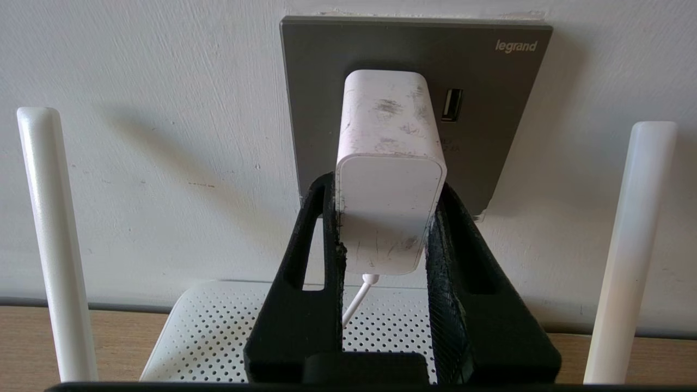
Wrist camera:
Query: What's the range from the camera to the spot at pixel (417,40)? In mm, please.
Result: 114 mm
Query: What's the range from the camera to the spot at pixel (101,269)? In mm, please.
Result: 218 mm
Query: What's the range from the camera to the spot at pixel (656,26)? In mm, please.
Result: 112 mm
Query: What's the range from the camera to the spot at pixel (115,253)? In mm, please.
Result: 208 mm
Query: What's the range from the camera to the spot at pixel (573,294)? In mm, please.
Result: 199 mm
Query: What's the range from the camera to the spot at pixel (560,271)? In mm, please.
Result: 187 mm
